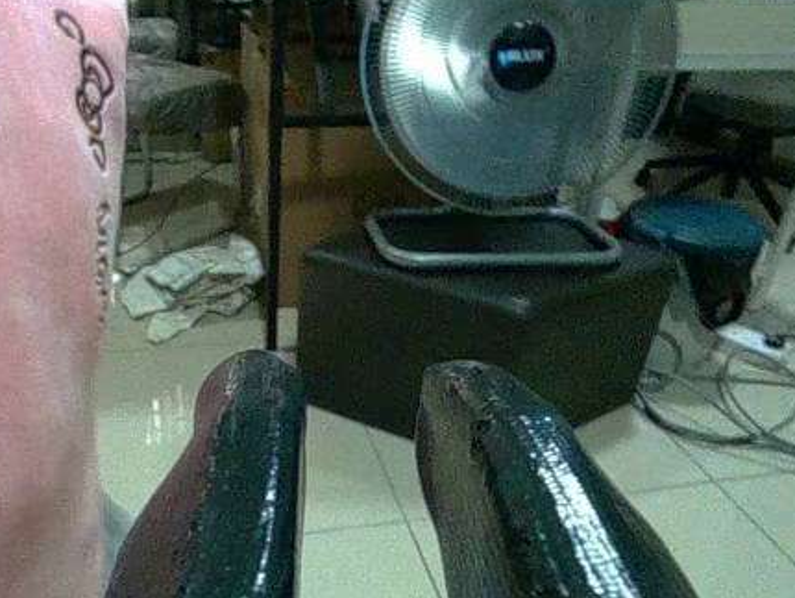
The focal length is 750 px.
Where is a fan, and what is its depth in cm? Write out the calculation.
Position in the image: (516, 63)
Opposite edges: (361, 78), (672, 78)
Apparent span = 672 − 361 = 311 px
True span ≈ 42.1 cm
Depth = focal length × true span / apparent span = 750 × 42.1 / 311 = 101.5 cm
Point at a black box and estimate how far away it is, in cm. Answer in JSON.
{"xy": [516, 332], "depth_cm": 101.8}
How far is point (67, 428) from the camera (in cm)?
25.5
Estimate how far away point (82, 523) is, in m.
0.276
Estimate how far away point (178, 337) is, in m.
1.429
